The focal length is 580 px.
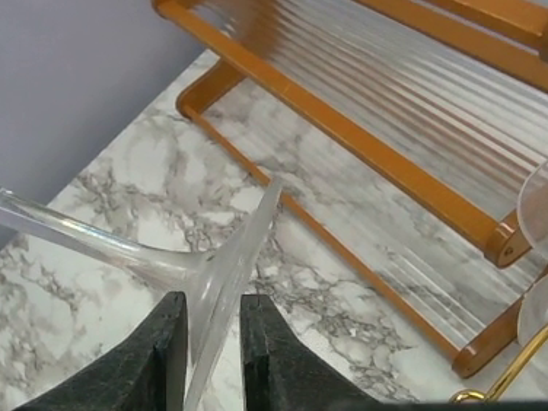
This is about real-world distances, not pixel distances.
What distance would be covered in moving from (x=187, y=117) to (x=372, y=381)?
42.7 cm

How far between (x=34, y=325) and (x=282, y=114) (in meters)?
0.395

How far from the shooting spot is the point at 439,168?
60.2cm

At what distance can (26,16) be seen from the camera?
69.9 centimetres

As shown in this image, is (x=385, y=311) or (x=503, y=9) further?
(x=385, y=311)

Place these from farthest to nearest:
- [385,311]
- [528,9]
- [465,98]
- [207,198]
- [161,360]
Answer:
[207,198]
[465,98]
[385,311]
[528,9]
[161,360]

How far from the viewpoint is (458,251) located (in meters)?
0.544

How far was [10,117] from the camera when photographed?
73.6cm

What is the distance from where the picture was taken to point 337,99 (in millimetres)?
703

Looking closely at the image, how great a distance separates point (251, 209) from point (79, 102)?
320 millimetres

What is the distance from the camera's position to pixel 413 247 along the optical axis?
56.1 cm

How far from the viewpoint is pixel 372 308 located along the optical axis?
1.763ft

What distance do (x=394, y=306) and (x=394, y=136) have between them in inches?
8.02

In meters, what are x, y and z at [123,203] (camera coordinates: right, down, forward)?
(-0.194, -0.003, 0.728)

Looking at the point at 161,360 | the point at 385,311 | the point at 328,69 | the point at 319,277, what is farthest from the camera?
the point at 328,69

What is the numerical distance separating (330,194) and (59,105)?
40.3 cm

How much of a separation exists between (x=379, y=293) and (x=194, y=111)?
35.4 centimetres

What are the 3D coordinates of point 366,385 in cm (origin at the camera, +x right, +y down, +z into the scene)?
(8.0, 15.7, 49.8)

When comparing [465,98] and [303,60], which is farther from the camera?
[303,60]

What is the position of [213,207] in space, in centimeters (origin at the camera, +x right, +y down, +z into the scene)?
(-7.2, 0.3, 67.3)

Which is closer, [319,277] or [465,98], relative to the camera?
[319,277]

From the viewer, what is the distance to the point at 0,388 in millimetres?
624

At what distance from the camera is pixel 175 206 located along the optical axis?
0.694 m
